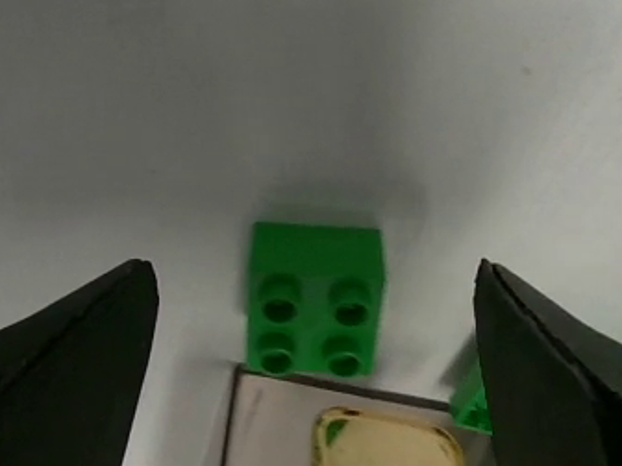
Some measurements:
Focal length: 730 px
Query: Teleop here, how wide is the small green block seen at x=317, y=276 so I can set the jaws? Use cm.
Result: about 2.9 centimeters
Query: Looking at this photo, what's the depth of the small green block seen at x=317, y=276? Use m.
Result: about 0.160 meters
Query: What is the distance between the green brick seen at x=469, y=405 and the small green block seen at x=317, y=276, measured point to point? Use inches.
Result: about 2.5 inches
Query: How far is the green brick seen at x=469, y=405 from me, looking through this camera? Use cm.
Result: about 19.1 centimeters
